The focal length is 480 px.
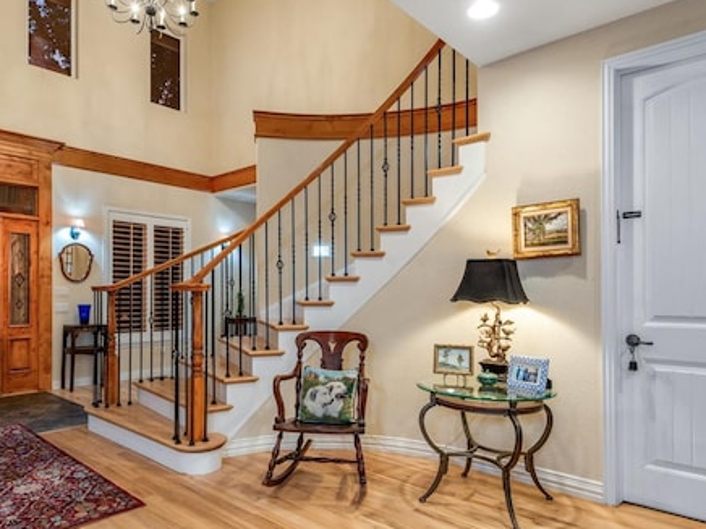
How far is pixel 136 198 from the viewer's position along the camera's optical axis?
6803 mm

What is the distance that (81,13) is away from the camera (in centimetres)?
650

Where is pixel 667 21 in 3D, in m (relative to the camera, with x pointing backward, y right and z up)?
(-2.78, 1.72, 1.33)

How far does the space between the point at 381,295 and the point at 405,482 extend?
54.3 inches

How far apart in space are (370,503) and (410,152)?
313 centimetres

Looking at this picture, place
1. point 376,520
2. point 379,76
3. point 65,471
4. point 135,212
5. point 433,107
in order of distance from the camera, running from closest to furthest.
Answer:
1. point 376,520
2. point 65,471
3. point 433,107
4. point 379,76
5. point 135,212

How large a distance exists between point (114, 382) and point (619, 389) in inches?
159

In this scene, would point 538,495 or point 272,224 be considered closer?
point 538,495

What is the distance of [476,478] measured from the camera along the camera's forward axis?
3192 mm

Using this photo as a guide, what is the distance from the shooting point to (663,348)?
2.76m

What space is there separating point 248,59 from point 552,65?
5472 millimetres

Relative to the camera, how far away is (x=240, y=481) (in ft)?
10.1

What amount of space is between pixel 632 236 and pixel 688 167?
17.7 inches

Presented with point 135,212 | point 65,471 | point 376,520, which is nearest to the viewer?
point 376,520

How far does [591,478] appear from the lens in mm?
2858

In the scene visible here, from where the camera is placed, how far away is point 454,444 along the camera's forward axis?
11.3 feet

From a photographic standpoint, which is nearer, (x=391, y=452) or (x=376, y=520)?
(x=376, y=520)

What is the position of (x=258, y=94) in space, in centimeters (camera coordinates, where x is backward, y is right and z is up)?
(-723, -142, 251)

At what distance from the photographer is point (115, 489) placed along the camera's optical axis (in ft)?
9.52

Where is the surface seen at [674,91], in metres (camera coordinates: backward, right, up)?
(-2.79, 1.78, 0.95)

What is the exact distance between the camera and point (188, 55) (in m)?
7.87

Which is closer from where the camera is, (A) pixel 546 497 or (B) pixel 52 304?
(A) pixel 546 497

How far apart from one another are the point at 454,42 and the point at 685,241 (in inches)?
71.7
